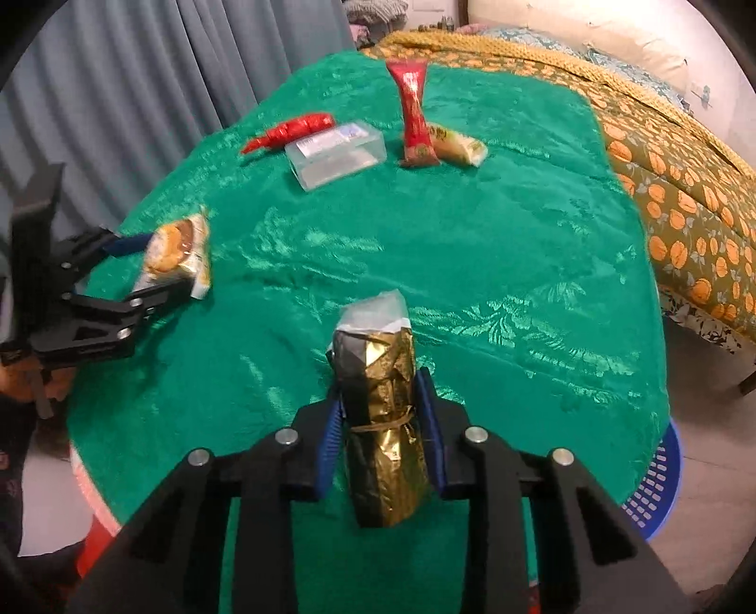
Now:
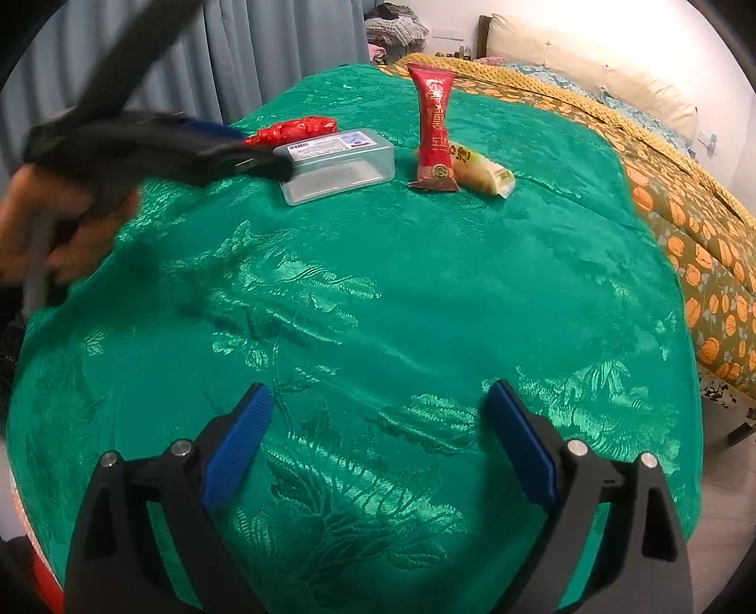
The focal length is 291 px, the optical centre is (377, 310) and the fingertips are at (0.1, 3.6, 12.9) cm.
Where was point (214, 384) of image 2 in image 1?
[270, 321]
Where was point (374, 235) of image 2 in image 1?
[375, 206]
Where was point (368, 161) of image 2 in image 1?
[364, 148]
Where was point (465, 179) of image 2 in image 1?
[444, 153]
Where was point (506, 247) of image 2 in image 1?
[479, 204]
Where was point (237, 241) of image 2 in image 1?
[268, 222]
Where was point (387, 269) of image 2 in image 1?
[387, 230]
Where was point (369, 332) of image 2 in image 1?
[376, 273]
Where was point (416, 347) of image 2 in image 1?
[411, 278]
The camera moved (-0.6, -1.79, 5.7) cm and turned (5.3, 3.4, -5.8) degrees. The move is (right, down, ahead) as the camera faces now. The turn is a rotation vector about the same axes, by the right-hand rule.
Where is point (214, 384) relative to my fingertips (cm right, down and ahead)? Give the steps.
In image 1: (270, 321)
Lens distortion: too large to triangulate
Depth ≈ 11.4 cm
Right of the camera ≈ -7.4 cm
Down from the camera ≈ 3.3 cm
From the fingertips = (right, down, depth) - fingertips = (-7.4, 3.3, 11.4) - (0.1, 3.6, 12.9) = (-7.5, -0.3, -1.5) cm
Is that point where the fingertips would close? no
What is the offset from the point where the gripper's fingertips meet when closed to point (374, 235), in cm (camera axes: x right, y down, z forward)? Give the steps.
In image 1: (375, 206)
Lens distortion: small
Corrected for the turn = (375, 206) rotated by (-5.3, -3.4, 5.8) degrees = (367, 235)
Disparity in x = 367 - 374 = -7 px, too small to triangulate
Depth ≈ 17.7 cm
Right of the camera = (x - centre x) · depth / focal length = (374 - 377) · 17.7 / 291 = -0.2 cm
Down from the camera = (y - centre y) · depth / focal length = (235 - 310) · 17.7 / 291 = -4.6 cm
From the fingertips = (right, down, depth) - fingertips = (-0.2, -4.6, 17.7) - (0.1, 3.6, 12.9) = (-0.3, -8.2, 4.8) cm
Is that point where the fingertips would close? no
